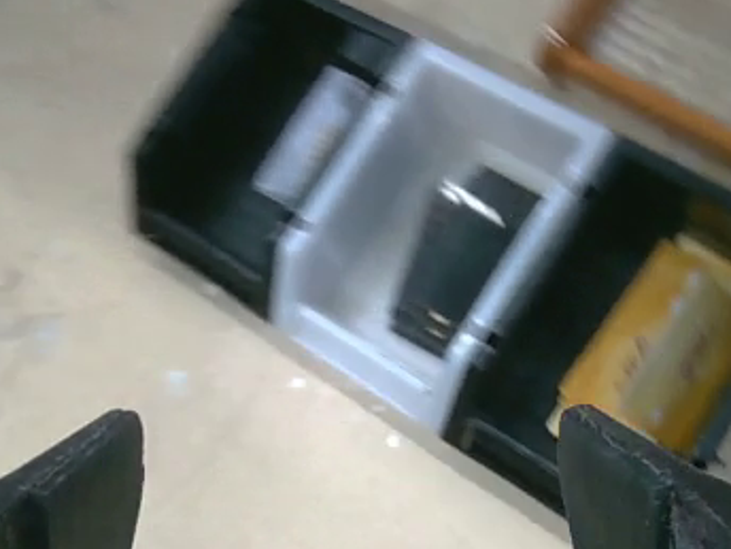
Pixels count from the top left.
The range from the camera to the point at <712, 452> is 375 millimetres.
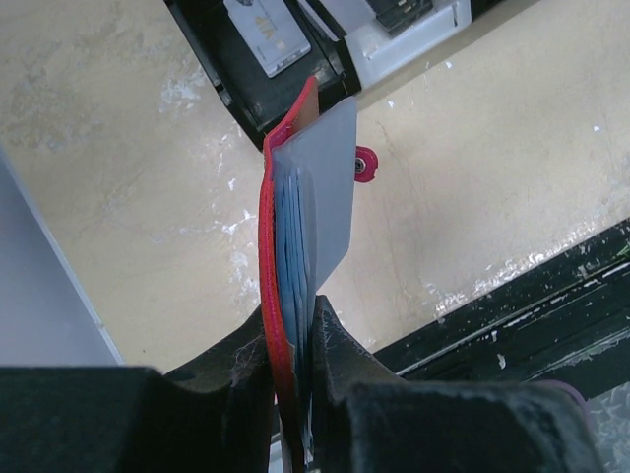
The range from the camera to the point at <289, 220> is 107 millimetres.
